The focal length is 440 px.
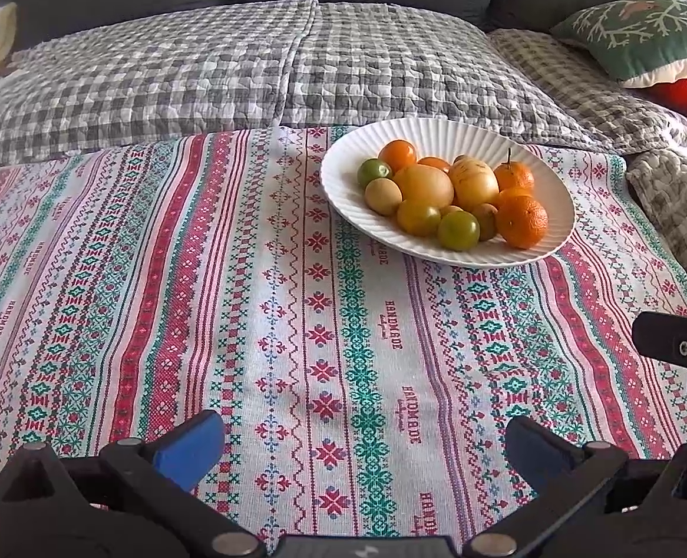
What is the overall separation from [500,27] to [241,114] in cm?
67.8

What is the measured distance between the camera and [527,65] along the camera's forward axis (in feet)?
2.156

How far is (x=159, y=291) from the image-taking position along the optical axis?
298 millimetres

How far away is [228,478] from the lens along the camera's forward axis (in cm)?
20.6

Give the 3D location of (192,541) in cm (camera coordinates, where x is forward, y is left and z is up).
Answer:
(5.9, 2.5, -4.2)

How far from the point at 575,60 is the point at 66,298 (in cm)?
82.7

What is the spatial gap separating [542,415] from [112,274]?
1.061 feet

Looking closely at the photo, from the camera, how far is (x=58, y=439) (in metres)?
0.215

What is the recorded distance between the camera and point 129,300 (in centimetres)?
29.4

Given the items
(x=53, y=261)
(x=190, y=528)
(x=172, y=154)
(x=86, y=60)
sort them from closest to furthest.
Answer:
(x=190, y=528)
(x=53, y=261)
(x=172, y=154)
(x=86, y=60)

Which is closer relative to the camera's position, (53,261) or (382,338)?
(382,338)

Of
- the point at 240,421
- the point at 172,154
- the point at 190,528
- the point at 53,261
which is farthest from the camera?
the point at 172,154

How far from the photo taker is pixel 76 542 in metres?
0.051

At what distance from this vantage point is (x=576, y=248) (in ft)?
1.124

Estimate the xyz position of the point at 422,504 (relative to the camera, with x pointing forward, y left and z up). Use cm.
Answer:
(20.5, -4.0, -11.7)

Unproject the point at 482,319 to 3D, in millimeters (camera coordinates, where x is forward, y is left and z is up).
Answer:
(291, -96, -27)

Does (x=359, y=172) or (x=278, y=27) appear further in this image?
(x=278, y=27)

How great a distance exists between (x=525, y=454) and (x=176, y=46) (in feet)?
2.057

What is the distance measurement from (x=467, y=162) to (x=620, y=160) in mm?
225

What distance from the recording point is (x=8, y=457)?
20.0 centimetres

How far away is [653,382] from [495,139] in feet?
0.878

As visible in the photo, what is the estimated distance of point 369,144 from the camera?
390mm

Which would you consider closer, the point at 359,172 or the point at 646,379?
the point at 646,379
